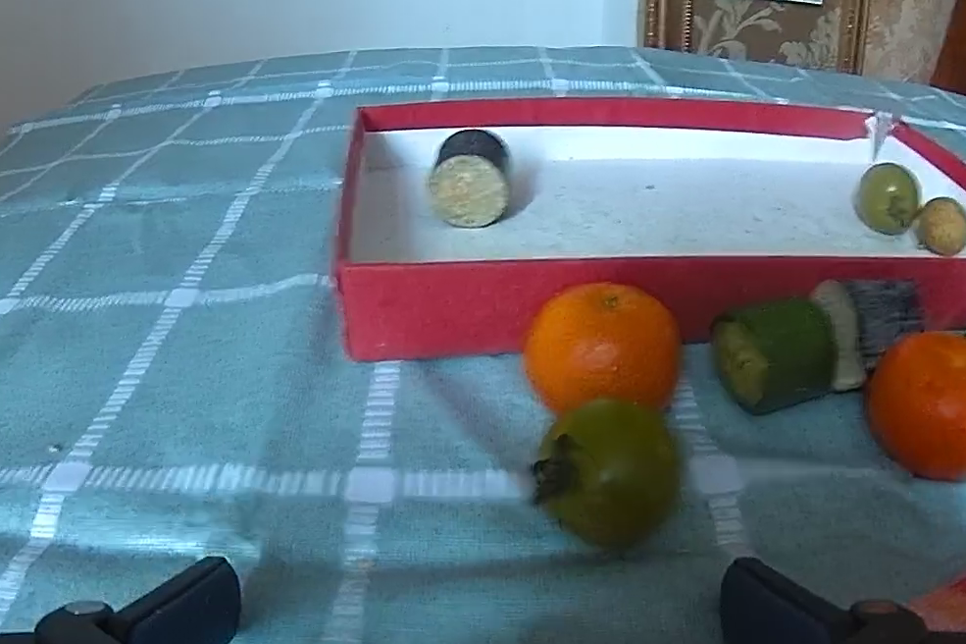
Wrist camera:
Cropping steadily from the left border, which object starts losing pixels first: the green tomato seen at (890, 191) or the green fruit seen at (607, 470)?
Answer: The green fruit.
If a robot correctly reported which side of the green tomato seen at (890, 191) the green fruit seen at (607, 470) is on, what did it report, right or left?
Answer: Left.
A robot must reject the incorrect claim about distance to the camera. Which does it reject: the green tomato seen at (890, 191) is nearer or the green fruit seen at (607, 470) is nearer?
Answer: The green tomato is nearer.
